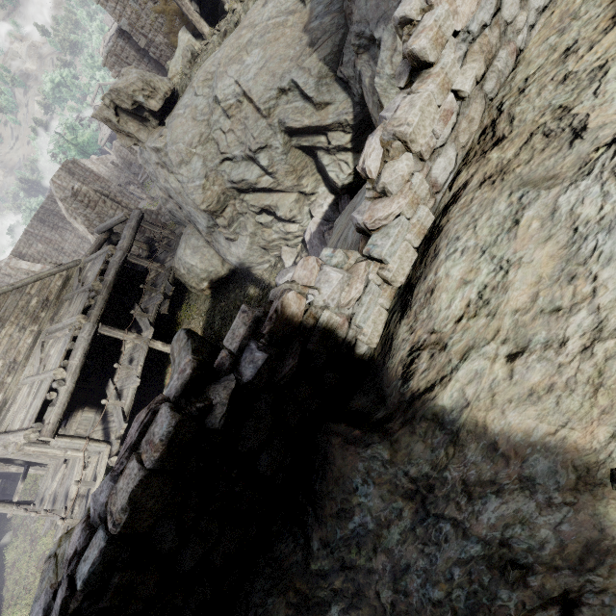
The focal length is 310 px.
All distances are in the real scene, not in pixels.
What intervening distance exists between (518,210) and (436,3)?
3.09 feet

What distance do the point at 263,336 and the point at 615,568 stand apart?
132 centimetres

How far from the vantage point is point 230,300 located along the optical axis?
47.0 feet

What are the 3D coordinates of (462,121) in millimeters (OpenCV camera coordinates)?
(818, -986, 1631)

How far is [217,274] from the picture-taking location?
48.0 feet

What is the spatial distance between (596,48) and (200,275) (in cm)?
1509

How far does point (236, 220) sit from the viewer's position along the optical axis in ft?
37.7

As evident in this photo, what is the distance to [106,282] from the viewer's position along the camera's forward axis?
560 inches

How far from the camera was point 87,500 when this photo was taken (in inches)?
454

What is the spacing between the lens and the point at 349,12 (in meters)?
6.88

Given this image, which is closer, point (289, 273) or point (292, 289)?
point (292, 289)

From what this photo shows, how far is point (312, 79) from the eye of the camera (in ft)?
24.5

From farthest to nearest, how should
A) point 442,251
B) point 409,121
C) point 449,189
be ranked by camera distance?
point 449,189
point 442,251
point 409,121

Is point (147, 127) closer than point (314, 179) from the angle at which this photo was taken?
No

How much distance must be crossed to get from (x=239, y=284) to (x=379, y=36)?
10545 millimetres

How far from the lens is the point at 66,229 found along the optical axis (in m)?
36.5

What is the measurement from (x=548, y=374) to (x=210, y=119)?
38.1ft

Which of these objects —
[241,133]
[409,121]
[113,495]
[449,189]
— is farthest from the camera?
[241,133]

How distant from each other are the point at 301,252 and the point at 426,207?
922 centimetres

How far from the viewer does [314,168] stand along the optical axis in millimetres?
9477

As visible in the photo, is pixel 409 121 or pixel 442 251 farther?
pixel 442 251

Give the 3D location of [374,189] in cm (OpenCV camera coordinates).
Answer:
(33, -59, 153)

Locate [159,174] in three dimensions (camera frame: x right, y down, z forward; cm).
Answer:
(-650, -583, 1346)
